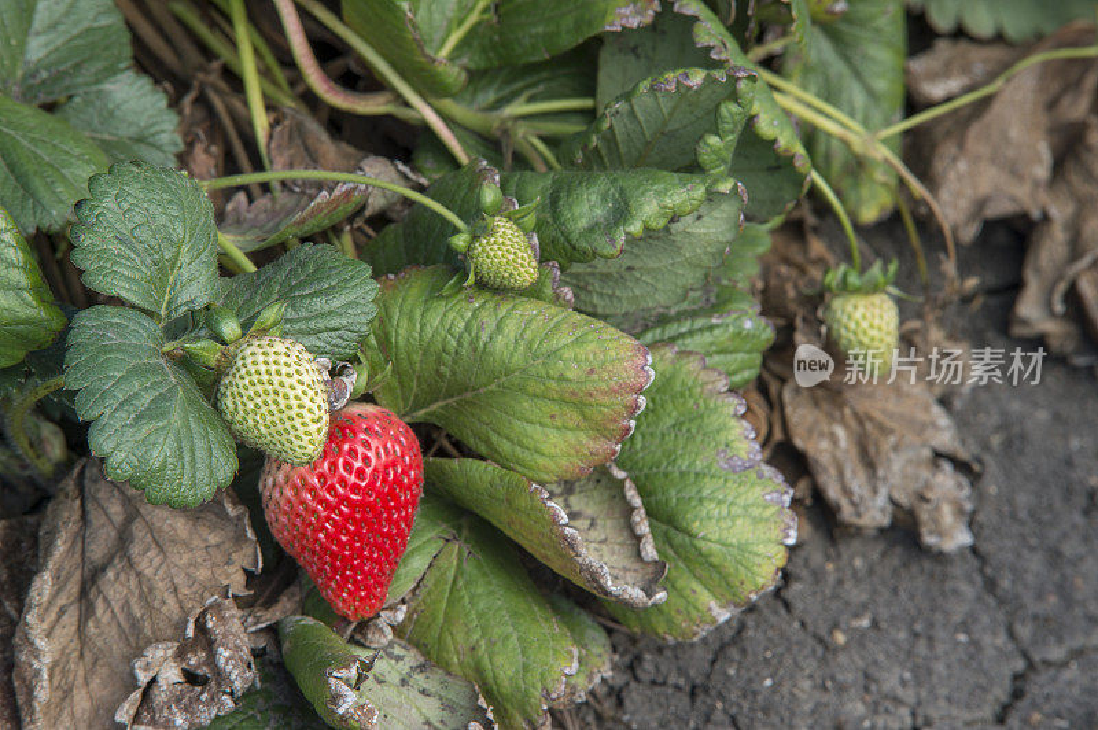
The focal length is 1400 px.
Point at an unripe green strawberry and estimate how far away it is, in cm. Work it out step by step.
Pixel: (276, 399)
Edges: (246, 342), (308, 463)
Size in pixels = sqrt((308 - 246)**2 + (463 - 342)**2) = 136 px
Actual size ~ 2.5 cm
Depth = focal length * actual size / size in pixels = 1400 * 2.5 / 136 = 25.7 cm
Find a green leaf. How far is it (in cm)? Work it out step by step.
Pixel: (703, 500)
Edges: (689, 354), (717, 623)
Size in pixels = sqrt((717 - 689)**2 + (623 - 354)**2) = 270 px
Actual size ~ 6.2 cm
Depth = focal length * actual size / size in pixels = 1400 * 6.2 / 270 = 32.1 cm
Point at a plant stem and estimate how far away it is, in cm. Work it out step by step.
Pixel: (334, 179)
Edges: (199, 181), (465, 225)
Size in pixels = sqrt((465 - 199)**2 + (225 - 181)**2) = 270 px
Actual size ~ 6.0 cm
Depth = focal length * actual size / size in pixels = 1400 * 6.0 / 270 = 31.1 cm
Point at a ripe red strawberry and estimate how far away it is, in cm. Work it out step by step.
Pixel: (350, 508)
Edges: (331, 604), (369, 406)
Size in pixels = sqrt((369 - 331)**2 + (604 - 406)**2) = 202 px
Actual size ~ 4.1 cm
Depth = focal length * actual size / size in pixels = 1400 * 4.1 / 202 = 28.4 cm
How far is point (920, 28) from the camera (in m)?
0.47
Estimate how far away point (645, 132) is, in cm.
32.4
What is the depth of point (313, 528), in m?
0.28
